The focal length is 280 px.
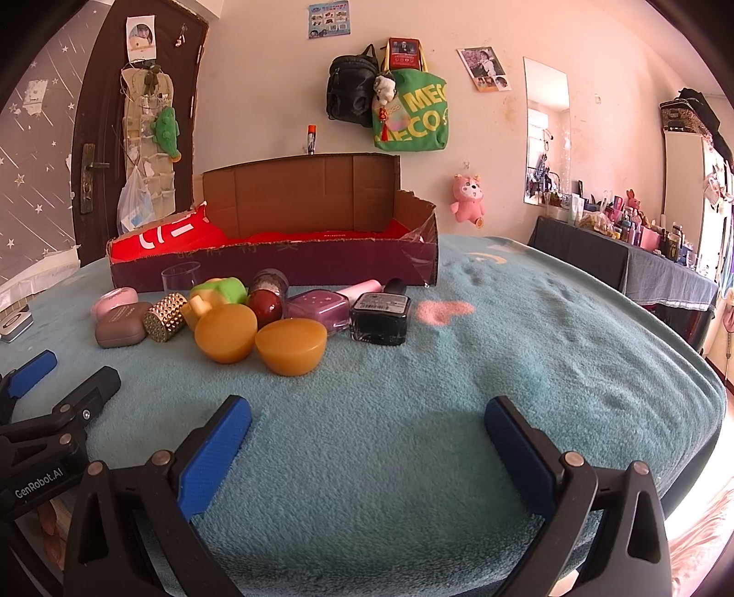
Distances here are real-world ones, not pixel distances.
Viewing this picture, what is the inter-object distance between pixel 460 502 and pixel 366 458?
0.119ft

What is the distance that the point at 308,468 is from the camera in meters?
0.09

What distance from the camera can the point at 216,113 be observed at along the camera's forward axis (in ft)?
3.34

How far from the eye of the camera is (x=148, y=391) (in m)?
0.11

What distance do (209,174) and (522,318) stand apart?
1.728 ft

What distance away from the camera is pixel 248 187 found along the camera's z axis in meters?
0.42

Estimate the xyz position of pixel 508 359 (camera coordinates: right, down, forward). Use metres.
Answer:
(0.077, 0.022, 0.141)

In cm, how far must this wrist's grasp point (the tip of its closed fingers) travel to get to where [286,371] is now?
4.2

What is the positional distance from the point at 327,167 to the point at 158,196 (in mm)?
1029

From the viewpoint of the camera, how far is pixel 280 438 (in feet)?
0.32

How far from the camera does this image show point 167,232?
0.33m

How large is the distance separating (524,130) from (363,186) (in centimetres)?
122.6

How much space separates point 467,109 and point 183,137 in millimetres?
1421

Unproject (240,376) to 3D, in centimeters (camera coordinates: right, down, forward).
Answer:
(-6.4, 2.9, 13.0)

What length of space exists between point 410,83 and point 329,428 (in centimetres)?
124.0

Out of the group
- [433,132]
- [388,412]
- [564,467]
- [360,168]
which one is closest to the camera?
[564,467]

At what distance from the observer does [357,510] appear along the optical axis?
7.2 cm

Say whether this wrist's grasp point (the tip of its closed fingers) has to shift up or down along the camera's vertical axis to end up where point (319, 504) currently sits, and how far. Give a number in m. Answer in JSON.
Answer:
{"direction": "down", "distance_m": 0.021}

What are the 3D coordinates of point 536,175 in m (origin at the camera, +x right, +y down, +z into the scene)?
(0.867, -0.738, 1.117)

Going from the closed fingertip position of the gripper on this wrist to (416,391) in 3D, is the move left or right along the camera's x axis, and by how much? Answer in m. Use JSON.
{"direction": "right", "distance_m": 0.021}

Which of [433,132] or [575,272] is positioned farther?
[433,132]

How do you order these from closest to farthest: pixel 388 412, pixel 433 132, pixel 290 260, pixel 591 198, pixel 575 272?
pixel 388 412 → pixel 290 260 → pixel 575 272 → pixel 433 132 → pixel 591 198

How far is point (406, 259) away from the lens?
231mm

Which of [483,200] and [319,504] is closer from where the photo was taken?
[319,504]

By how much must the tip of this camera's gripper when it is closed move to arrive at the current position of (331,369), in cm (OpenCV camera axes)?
(-1.9, -1.1, 1.0)

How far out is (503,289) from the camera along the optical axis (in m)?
0.24

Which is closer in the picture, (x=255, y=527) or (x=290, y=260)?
(x=255, y=527)
